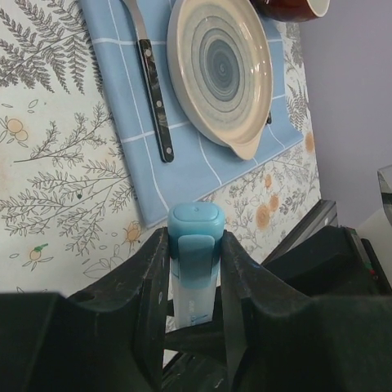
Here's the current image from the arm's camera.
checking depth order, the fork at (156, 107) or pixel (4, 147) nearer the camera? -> pixel (4, 147)
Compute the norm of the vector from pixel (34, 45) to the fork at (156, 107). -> about 4.4 inches
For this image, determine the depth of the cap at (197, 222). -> about 5.2 inches
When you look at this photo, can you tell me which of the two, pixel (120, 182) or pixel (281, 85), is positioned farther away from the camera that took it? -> pixel (281, 85)
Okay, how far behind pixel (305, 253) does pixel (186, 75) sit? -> about 5.8 inches
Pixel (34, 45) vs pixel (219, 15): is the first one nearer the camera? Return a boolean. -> true
